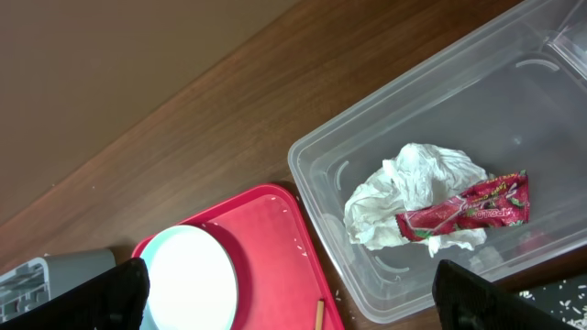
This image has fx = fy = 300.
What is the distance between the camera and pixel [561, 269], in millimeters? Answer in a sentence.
From the viewpoint of this photo, pixel [561, 269] is 291 mm away.
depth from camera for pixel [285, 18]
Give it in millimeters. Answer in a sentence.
Pixel [285, 18] appears at a camera distance of 467 mm.
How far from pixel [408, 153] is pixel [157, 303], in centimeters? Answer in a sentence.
From pixel [157, 303] to pixel [408, 153] it is 42.3 cm.
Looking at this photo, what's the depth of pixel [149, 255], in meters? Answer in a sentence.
From the lens, pixel [149, 255] is about 0.461 m away.
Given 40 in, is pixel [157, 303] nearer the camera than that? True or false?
True
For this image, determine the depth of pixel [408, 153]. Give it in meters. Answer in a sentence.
Along the camera's viewing axis, pixel [408, 153] is 0.334 m out.
